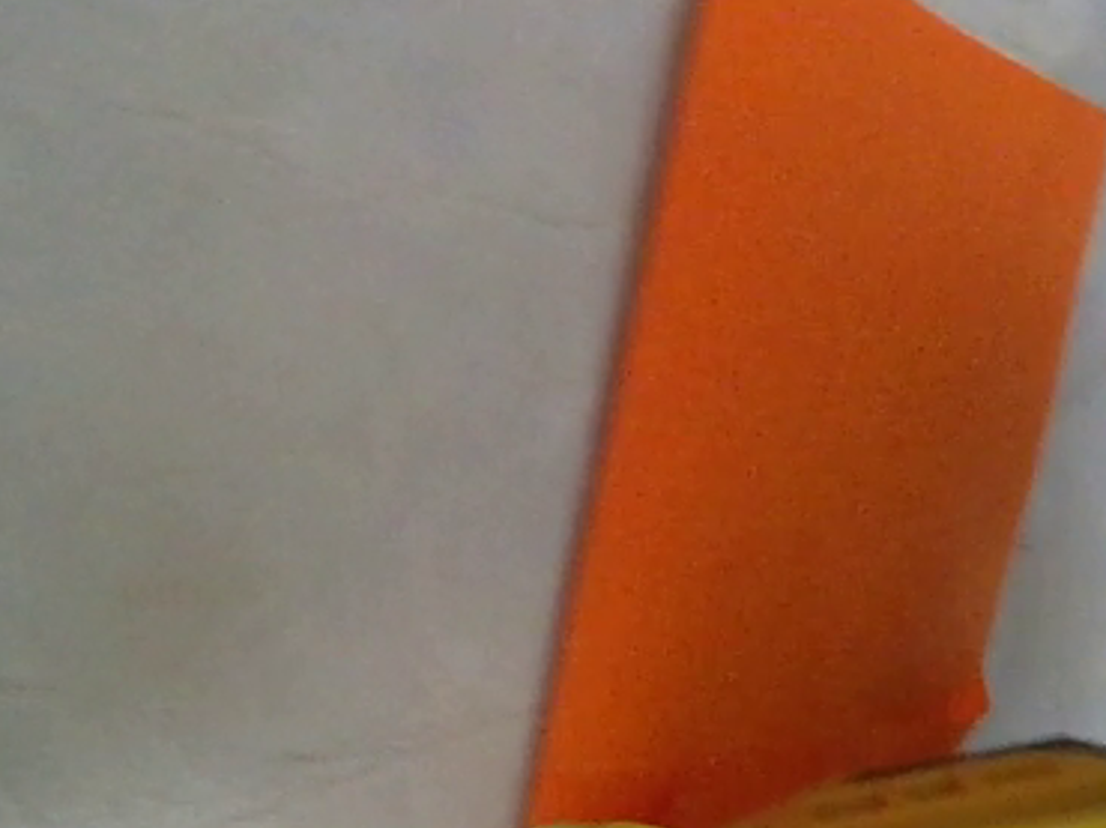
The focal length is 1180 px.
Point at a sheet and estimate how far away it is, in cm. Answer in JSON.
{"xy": [841, 414], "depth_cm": 15.6}
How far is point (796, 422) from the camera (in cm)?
15.0
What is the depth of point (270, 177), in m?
0.097
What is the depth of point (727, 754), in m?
0.156
